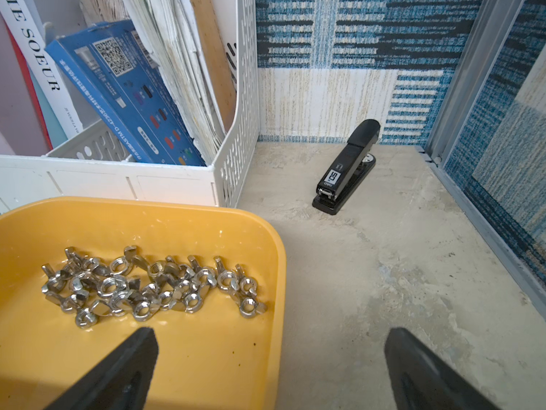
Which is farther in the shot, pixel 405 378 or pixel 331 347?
pixel 331 347

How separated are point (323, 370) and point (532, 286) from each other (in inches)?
9.15

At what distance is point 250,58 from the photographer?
0.33 metres

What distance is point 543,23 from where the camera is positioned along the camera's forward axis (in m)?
0.28

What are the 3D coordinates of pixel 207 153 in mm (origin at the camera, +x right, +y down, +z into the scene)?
(-76, -56, 285)

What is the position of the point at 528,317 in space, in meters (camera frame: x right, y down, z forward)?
(0.226, 0.093, 0.219)

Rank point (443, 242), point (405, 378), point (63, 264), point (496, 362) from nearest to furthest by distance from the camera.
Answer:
1. point (405, 378)
2. point (496, 362)
3. point (63, 264)
4. point (443, 242)

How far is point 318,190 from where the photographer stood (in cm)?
30.8

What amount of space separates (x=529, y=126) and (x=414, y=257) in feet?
0.67

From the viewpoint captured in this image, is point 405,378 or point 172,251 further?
point 172,251

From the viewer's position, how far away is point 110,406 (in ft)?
0.24

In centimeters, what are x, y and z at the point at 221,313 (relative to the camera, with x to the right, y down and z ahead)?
(-4.5, 8.8, 21.3)

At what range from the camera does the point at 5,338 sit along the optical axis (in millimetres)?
196

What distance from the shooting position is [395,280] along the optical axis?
0.799 feet

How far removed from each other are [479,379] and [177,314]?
0.24 metres

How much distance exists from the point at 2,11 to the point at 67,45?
0.12 meters

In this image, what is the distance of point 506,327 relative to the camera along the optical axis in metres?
0.21

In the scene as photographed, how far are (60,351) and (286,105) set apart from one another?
1.360ft

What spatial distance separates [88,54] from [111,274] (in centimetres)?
17.9

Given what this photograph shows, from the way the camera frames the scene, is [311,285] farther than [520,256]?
No

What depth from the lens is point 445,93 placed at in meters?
0.41

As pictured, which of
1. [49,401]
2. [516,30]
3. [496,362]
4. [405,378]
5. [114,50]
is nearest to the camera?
[405,378]

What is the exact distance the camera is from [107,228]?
23.1 cm
